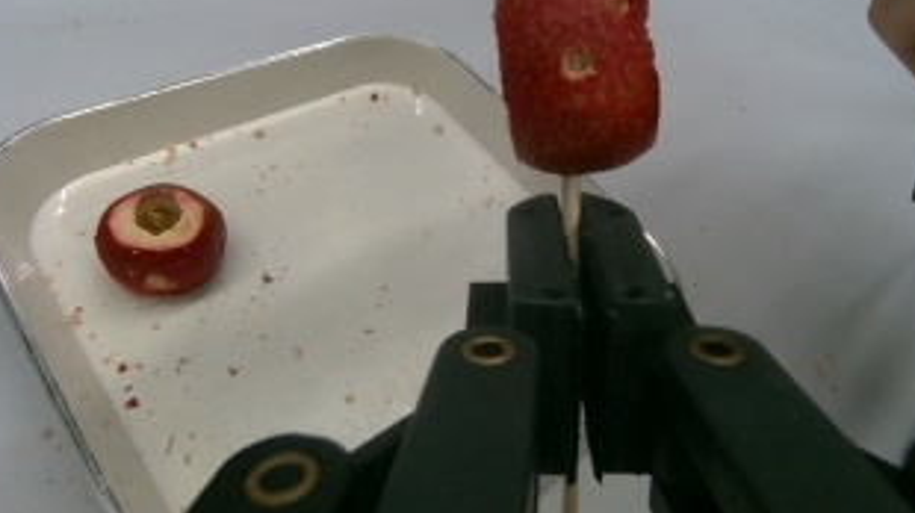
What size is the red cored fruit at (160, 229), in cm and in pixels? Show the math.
True size ≈ 2.9 cm
Edges: (160, 184), (160, 296)
Size in the image = 296 − 184 = 112 px
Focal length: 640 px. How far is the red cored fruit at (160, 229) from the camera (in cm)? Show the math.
Distance from the camera = focal length × true size / size in the image = 640 × 2.9 / 112 = 16.6 cm
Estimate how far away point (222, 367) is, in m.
0.16
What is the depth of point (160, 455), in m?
0.14
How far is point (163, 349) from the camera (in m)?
0.15
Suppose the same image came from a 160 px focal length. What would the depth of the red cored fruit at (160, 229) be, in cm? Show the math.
Distance from the camera = focal length × true size / size in the image = 160 × 2.9 / 112 = 4.1 cm
